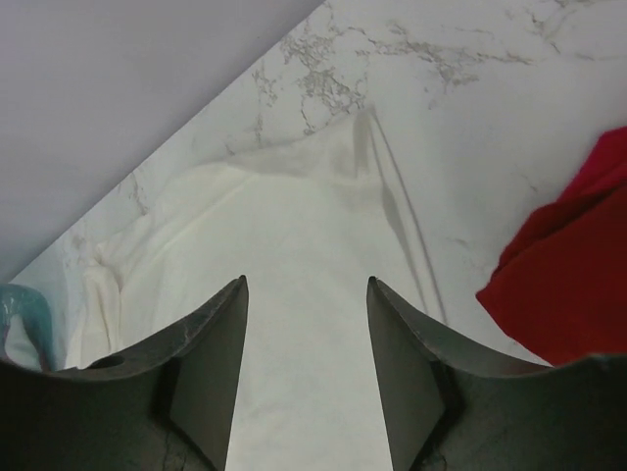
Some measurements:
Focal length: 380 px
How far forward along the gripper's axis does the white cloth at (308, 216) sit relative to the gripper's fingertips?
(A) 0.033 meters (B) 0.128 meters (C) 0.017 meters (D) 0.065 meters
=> (B)
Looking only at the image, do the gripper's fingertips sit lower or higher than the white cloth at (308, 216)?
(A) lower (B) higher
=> (A)
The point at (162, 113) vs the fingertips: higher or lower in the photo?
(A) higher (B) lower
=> (A)
